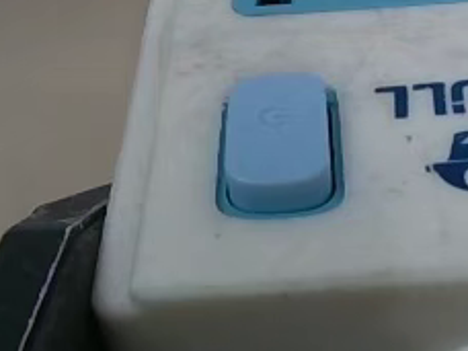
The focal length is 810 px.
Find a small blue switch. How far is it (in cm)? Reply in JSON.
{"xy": [276, 167], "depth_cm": 7.6}
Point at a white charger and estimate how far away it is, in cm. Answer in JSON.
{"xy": [391, 228], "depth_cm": 7.4}
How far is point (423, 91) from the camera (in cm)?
8.8
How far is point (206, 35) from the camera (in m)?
0.10
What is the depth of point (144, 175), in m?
0.08
